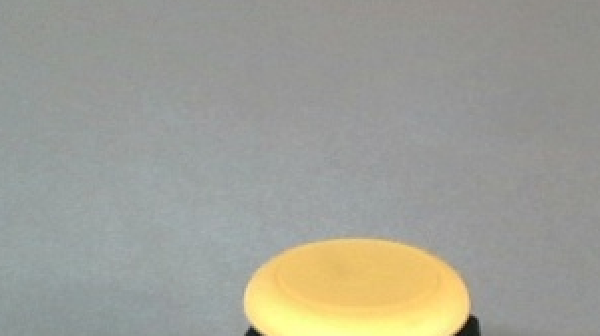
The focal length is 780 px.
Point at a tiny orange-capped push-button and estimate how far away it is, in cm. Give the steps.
Location: (353, 308)
Edge pixels: (246, 310), (468, 310)
Size in the image = 468 − 246 = 222 px
Actual size ≈ 3.6 cm
Distance = focal length × actual size / size in the image = 780 × 3.6 / 222 = 12.6 cm
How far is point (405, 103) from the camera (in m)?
0.293
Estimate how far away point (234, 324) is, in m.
0.273
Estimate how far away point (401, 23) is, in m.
0.302
